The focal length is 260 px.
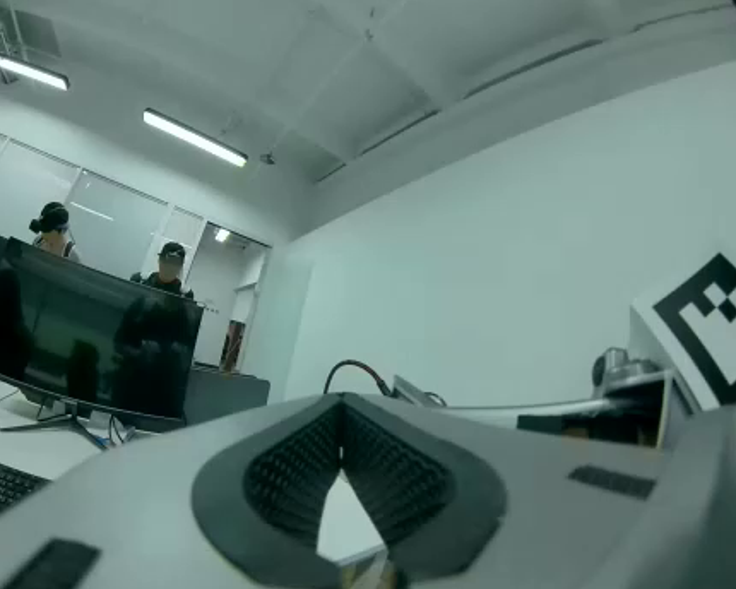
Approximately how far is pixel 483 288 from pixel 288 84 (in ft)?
8.57

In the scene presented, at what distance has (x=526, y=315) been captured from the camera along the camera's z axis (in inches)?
44.88

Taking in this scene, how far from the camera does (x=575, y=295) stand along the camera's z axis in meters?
0.99

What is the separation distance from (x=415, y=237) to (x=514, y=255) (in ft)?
2.29

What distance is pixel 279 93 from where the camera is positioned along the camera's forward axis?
214.9 centimetres

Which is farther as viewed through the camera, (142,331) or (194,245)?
(194,245)

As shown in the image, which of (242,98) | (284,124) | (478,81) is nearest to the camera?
(478,81)

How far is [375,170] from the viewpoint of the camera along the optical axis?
261.7 centimetres

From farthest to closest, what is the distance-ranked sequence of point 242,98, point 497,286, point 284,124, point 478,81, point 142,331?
point 284,124, point 242,98, point 478,81, point 497,286, point 142,331

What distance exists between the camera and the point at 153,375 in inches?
21.97

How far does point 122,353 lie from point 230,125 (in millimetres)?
3289

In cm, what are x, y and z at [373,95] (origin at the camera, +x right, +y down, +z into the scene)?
(9.7, -195.3, 211.6)

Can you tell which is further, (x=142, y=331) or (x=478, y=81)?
(x=478, y=81)

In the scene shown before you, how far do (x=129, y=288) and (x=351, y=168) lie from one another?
2949mm

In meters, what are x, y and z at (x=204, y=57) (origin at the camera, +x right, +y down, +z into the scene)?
(-1.588, -2.346, 1.639)

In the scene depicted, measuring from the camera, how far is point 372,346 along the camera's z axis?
5.928 ft

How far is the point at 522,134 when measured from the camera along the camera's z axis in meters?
1.27

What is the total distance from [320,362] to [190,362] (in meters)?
1.59

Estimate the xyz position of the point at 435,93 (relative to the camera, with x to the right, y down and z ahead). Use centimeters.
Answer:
(61.0, -167.8, 179.0)

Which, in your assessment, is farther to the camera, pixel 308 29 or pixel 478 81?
pixel 478 81

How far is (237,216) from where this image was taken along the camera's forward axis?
290.1cm

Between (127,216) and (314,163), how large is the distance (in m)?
2.49

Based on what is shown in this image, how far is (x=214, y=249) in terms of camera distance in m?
2.85
